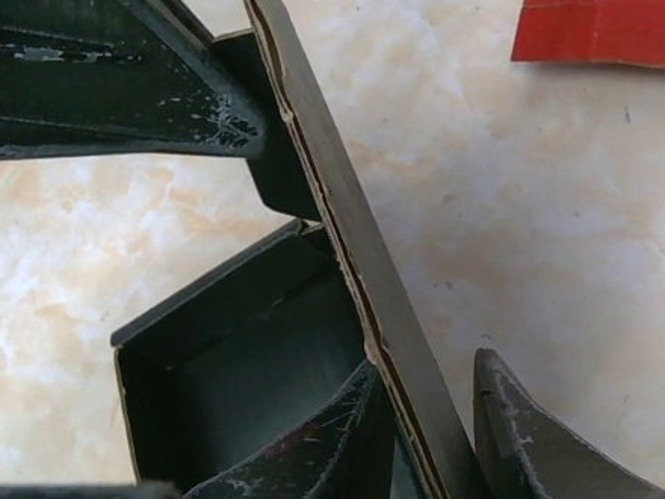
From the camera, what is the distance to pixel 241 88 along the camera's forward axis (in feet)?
0.55

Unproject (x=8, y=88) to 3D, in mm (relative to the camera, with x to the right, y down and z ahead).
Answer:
(-69, -35, 159)

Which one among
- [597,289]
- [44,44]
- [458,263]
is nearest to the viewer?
[44,44]

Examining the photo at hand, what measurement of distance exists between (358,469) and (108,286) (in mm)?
213

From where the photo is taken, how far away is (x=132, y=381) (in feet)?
0.77

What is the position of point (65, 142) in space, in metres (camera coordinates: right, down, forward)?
(-0.060, -0.024, 0.165)

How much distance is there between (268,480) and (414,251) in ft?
0.52

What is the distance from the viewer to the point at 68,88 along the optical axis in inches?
6.30

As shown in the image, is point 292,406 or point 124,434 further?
point 124,434

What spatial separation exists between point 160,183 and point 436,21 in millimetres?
129

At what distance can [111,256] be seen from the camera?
28.3 centimetres

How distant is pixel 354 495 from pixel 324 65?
0.21 metres

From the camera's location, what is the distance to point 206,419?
9.40 inches

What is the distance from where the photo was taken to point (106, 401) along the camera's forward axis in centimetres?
26.3

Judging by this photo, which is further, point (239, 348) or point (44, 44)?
point (239, 348)

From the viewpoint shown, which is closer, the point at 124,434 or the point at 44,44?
the point at 44,44

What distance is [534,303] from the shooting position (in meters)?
0.21

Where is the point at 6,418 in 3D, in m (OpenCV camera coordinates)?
(-0.126, 0.067, 0.280)

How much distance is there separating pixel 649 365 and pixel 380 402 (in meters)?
0.12

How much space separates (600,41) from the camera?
8.08 inches

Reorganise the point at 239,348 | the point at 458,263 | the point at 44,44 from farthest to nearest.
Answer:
the point at 239,348 → the point at 458,263 → the point at 44,44

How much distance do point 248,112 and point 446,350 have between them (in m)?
0.10

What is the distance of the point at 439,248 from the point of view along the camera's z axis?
8.90 inches
